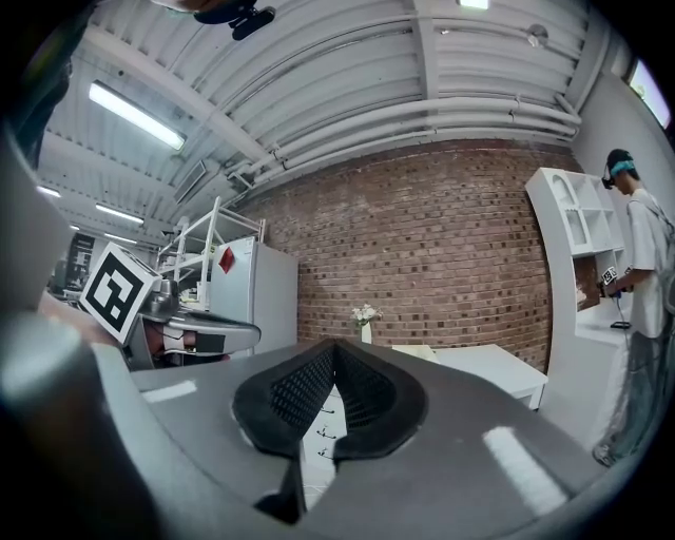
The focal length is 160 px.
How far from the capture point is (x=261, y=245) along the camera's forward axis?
3.409ft

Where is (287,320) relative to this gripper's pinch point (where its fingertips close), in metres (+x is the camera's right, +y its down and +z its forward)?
(-0.403, 0.406, 1.132)

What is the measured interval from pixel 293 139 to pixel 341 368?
219.0 cm

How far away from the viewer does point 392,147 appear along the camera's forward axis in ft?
4.373

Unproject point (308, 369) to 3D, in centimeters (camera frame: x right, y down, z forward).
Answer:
(-1.5, 5.5, 7.4)

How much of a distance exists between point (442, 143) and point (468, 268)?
1.215 m

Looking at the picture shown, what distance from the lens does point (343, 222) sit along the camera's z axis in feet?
4.606

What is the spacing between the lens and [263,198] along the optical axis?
6.400ft

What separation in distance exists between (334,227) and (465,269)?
111.7cm

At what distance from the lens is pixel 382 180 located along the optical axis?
4.353ft

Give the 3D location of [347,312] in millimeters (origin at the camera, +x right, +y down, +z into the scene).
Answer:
(83, 389, 1247)

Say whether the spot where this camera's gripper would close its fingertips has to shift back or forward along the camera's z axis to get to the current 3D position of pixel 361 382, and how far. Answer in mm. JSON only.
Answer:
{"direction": "back", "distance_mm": 32}

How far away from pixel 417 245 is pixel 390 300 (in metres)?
0.460

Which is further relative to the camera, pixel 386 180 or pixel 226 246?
pixel 386 180

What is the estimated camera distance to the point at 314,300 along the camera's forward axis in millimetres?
1380

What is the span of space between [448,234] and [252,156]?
218.8 centimetres

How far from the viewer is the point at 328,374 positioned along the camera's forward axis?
0.094m

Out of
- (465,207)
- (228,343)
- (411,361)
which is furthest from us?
(465,207)

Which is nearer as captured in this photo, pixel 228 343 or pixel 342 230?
pixel 228 343

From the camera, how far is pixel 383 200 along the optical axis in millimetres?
1290

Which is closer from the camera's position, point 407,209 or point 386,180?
point 407,209

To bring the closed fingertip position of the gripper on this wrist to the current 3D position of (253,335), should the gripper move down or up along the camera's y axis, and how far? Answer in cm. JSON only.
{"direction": "down", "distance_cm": 3.0}

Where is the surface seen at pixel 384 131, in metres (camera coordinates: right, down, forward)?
(0.416, -1.174, 1.130)

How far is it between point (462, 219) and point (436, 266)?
432 millimetres

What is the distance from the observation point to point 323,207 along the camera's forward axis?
4.990 ft

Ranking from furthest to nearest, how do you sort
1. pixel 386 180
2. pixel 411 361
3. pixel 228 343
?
pixel 386 180
pixel 228 343
pixel 411 361

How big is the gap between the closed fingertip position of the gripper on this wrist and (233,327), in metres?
0.118
